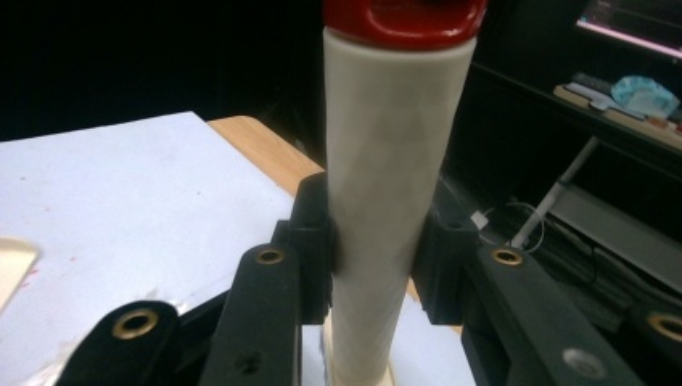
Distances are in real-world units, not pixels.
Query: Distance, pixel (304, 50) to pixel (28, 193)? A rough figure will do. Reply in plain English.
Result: The segment joining pixel (304, 50) and pixel (28, 193) has a length of 121 cm.
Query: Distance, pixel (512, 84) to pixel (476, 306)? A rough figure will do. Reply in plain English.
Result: The segment joining pixel (512, 84) and pixel (476, 306) has a length of 94 cm.
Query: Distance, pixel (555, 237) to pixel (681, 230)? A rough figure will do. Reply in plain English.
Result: The segment joining pixel (555, 237) and pixel (681, 230) has a length of 57 cm.
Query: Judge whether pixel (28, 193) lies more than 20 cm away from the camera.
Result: Yes.
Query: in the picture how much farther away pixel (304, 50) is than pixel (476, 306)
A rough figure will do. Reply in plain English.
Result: From the viewpoint, pixel (304, 50) is farther than pixel (476, 306) by approximately 130 cm.
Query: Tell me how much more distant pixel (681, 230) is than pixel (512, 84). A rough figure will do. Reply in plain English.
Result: Depth-wise, pixel (681, 230) exceeds pixel (512, 84) by 29 cm.
